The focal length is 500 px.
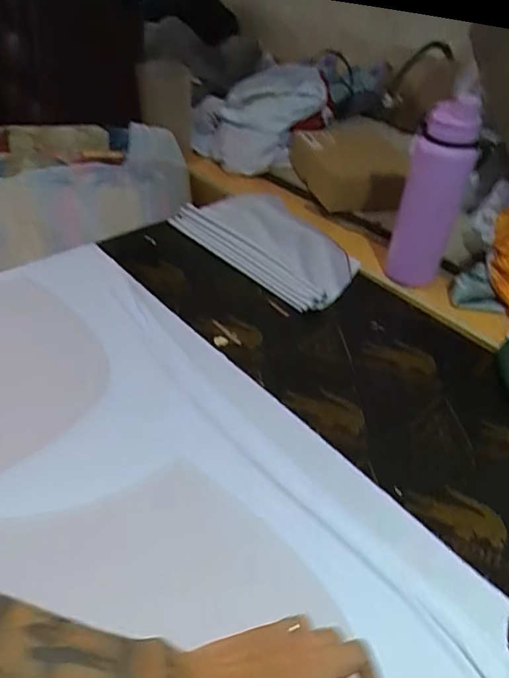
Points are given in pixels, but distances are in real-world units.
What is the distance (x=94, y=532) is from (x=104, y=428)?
0.136 metres

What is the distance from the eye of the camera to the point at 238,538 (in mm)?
521

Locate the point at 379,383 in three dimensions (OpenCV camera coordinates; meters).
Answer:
(0.176, 0.063, 0.709)

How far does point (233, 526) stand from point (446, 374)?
0.393 metres

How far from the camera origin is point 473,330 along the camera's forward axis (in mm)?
808

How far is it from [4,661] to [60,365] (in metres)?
0.549

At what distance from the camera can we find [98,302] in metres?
0.768

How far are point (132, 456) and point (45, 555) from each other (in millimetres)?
134

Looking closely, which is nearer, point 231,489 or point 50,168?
point 231,489

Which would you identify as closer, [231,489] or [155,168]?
[231,489]

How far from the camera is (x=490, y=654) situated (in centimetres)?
45.3

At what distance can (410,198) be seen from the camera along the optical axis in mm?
812

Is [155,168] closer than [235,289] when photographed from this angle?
No

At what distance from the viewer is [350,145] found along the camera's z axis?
3.646 feet

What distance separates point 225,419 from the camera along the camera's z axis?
24.24 inches

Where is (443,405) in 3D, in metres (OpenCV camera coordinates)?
(0.257, 0.090, 0.682)

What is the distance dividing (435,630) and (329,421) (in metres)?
0.251

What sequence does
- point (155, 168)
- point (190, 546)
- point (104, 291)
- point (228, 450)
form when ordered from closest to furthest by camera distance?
point (190, 546), point (228, 450), point (104, 291), point (155, 168)

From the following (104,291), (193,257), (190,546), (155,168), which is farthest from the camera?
(155,168)

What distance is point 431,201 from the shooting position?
81.3 cm

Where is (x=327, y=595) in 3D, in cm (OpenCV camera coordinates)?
(7.1, 24.8, 48.8)

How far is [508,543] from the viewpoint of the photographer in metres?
0.539
